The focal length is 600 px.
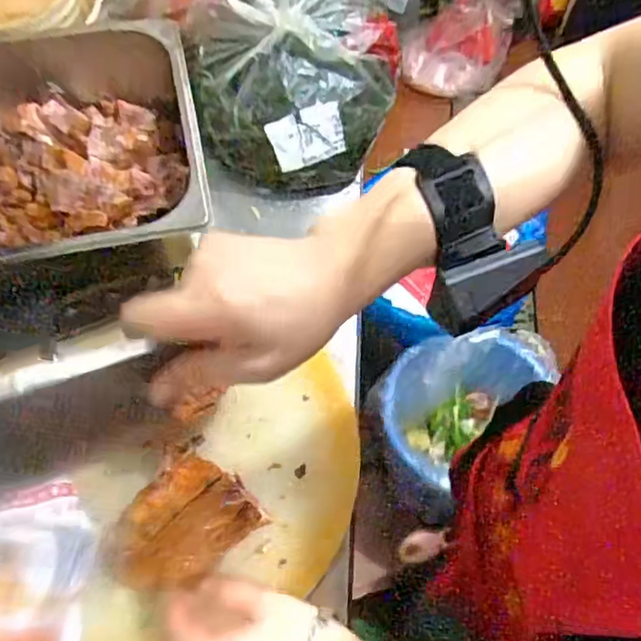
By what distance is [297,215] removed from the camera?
26.79 inches

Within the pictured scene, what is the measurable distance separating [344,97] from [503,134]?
1.088 ft

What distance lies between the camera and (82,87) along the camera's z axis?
2.298 ft

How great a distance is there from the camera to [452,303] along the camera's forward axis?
33.9 centimetres

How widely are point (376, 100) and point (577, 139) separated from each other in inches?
14.07

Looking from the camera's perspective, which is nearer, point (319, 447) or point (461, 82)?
point (319, 447)

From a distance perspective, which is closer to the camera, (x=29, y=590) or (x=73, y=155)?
(x=29, y=590)

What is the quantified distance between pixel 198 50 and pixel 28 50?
163mm

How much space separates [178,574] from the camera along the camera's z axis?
45.6cm

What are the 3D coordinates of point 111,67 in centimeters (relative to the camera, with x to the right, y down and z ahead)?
(-20.8, -25.0, 68.4)

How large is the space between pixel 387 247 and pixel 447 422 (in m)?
1.013

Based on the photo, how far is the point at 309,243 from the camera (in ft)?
1.066

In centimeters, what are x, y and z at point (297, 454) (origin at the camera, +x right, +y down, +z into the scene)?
(-1.9, 12.6, 54.1)

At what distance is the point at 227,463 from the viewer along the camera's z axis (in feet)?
1.714

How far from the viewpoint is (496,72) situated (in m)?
1.710

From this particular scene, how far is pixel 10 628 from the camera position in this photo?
1.429 feet

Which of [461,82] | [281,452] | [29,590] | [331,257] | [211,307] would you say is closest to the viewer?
[211,307]

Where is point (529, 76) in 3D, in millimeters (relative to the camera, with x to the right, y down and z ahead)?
(115, -129, 340)

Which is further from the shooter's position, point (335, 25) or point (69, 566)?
point (335, 25)

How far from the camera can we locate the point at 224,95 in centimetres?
65.2

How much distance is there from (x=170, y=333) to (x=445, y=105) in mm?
1649

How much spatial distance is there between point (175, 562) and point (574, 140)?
398 mm

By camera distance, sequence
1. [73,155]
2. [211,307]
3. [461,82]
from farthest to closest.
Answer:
[461,82] > [73,155] > [211,307]
